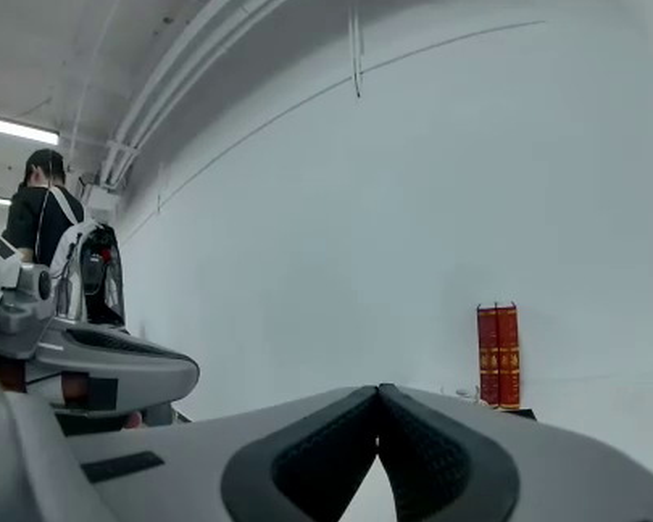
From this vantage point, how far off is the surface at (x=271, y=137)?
approximately 136.9 cm
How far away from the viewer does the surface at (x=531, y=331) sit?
approximately 55.2 cm
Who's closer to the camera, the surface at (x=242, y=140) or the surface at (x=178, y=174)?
the surface at (x=242, y=140)
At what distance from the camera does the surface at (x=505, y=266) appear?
approximately 61.8 cm
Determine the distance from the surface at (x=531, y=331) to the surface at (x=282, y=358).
approximately 105.3 cm
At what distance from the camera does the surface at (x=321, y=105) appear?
approximately 115.7 cm
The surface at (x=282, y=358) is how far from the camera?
approximately 115.7 cm
